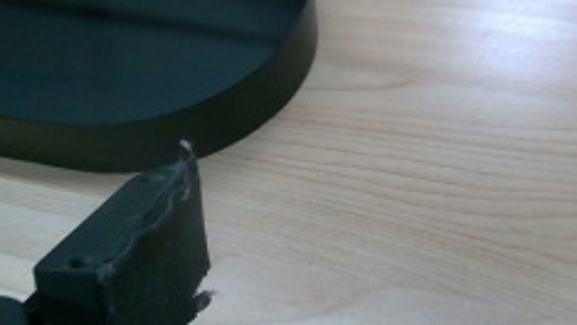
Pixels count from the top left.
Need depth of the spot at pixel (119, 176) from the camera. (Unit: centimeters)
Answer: 21.8 centimeters
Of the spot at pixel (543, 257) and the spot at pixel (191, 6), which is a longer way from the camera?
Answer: The spot at pixel (191, 6)
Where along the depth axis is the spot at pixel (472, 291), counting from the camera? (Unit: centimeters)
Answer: 17.1 centimeters
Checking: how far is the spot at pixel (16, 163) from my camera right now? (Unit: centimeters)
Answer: 22.8 centimeters
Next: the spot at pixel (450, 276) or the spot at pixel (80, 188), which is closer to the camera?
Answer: The spot at pixel (450, 276)
